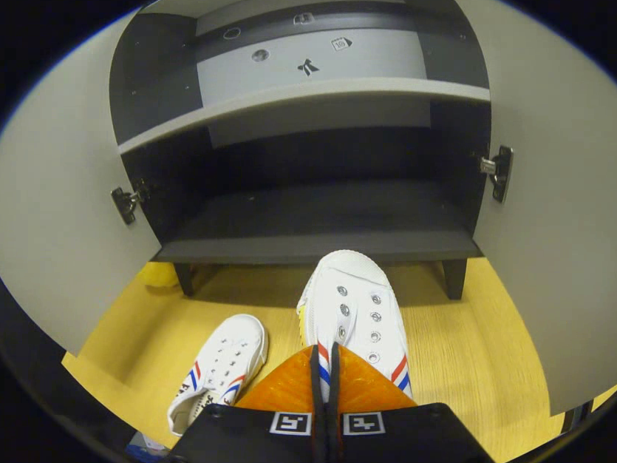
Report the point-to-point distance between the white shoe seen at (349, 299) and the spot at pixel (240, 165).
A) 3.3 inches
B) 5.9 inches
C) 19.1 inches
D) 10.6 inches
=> C)
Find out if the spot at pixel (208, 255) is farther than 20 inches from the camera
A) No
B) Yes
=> A)
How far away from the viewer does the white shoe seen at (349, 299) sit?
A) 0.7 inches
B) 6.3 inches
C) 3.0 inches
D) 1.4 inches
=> B)
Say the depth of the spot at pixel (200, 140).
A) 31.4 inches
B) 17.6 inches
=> B)
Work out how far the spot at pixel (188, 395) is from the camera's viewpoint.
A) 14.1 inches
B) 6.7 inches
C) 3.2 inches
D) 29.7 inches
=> B)
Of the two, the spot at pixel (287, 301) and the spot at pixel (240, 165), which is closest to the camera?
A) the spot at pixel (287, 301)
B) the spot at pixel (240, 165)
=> A)
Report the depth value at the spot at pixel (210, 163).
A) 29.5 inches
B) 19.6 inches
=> B)
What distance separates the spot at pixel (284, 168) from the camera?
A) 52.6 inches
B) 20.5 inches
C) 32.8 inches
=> B)
